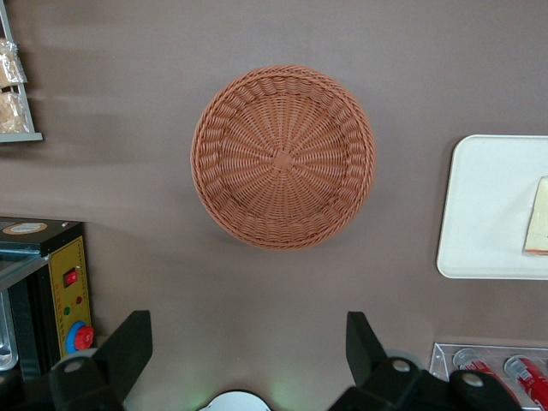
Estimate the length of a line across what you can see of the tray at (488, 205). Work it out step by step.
Real size ≈ 27.0 cm
Edge pixels: (492, 135), (492, 278)
Apparent size = 278 - 135 = 143 px
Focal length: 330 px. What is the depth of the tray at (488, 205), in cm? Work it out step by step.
Distance from the camera = focal length * real size / apparent size = 330 * 27.0 / 143 = 62.3 cm
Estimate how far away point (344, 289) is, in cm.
64.4
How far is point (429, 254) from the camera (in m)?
0.623
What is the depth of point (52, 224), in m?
0.587
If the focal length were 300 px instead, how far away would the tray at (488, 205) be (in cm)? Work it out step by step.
Distance from the camera = focal length * real size / apparent size = 300 * 27.0 / 143 = 56.6 cm
